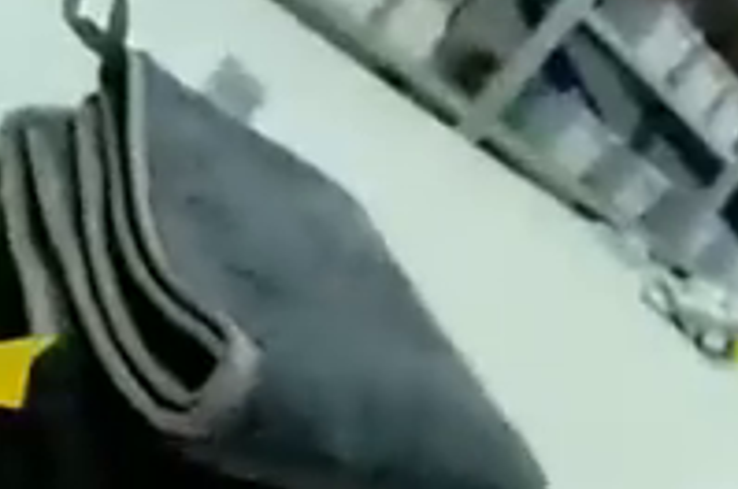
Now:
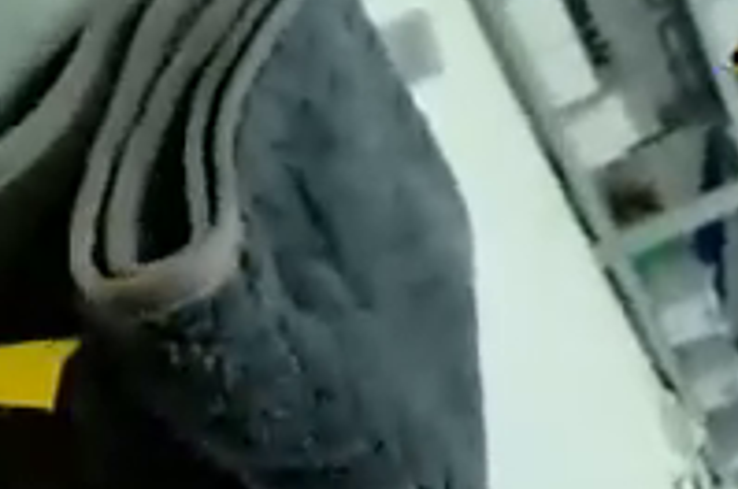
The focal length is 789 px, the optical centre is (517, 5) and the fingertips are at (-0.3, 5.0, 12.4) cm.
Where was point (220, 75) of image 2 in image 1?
[125, 216]
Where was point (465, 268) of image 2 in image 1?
[375, 238]
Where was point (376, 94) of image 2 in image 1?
[233, 150]
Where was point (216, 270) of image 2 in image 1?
[249, 368]
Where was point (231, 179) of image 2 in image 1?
[199, 296]
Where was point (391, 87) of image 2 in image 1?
[239, 135]
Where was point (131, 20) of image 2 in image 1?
[30, 204]
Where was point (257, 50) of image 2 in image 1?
[138, 180]
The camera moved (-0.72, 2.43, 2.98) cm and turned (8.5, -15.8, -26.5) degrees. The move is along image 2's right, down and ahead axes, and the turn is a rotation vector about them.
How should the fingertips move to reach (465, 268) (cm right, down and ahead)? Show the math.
Same point in image 1: (375, 238)
Lens distortion: too large to triangulate
Estimated depth ≈ 26.8 cm
Right of the camera ≈ -1.9 cm
Down from the camera ≈ 9.3 cm
Offset = (right, down, depth) - fingertips = (-1.9, 9.3, 26.8) - (-0.3, 5.0, 12.4) = (-1.6, 4.3, 14.4) cm
Between the fingers? no
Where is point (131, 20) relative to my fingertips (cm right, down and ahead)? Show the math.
Same point in image 1: (30, 204)
Lens distortion: too large to triangulate
Estimated depth ≈ 19.4 cm
Right of the camera ≈ -10.4 cm
Down from the camera ≈ 0.4 cm
Offset = (right, down, depth) - fingertips = (-10.4, 0.4, 19.4) - (-0.3, 5.0, 12.4) = (-10.1, -4.6, 7.0) cm
Between the fingers? no
